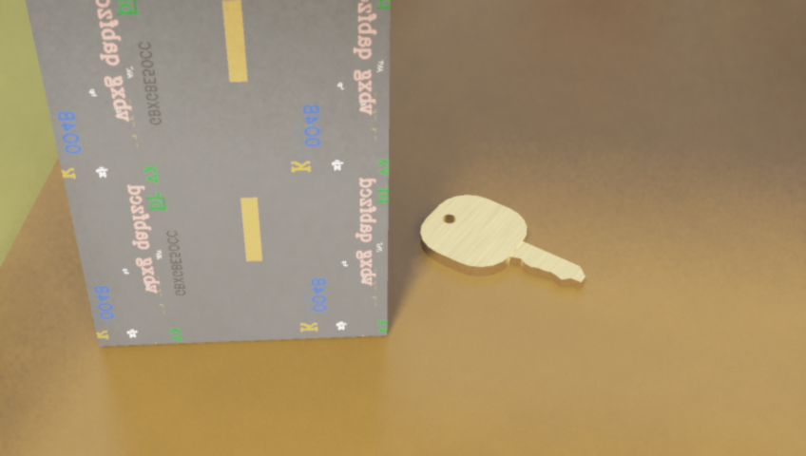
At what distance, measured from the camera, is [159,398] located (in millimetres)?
311

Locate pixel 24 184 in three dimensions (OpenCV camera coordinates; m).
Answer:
(-0.116, -0.013, 0.387)

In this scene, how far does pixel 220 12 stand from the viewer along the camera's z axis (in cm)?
25.9

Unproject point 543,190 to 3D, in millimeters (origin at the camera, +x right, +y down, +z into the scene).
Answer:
(41, -11, 372)

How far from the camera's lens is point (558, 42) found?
431 mm

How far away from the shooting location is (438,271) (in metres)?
0.346

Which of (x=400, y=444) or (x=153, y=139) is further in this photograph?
(x=400, y=444)

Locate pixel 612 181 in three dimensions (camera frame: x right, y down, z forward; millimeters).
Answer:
(62, -14, 376)

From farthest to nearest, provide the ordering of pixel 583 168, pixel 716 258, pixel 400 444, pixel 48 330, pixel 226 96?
pixel 583 168 > pixel 716 258 > pixel 48 330 > pixel 400 444 > pixel 226 96

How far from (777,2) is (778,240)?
5.09 inches

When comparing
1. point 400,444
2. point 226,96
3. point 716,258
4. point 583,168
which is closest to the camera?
point 226,96

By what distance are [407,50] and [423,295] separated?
116 mm

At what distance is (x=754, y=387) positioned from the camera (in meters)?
0.317

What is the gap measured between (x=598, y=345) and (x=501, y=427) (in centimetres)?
3.8

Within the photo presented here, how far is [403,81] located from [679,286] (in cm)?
12.0

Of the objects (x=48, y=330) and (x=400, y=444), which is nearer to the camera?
(x=400, y=444)

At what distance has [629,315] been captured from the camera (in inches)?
13.17

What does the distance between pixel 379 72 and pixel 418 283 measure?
86 mm

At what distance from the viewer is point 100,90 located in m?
0.270

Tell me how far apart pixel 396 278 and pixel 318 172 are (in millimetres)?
63

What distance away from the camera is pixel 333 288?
1.031 ft

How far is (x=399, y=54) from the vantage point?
16.68 inches
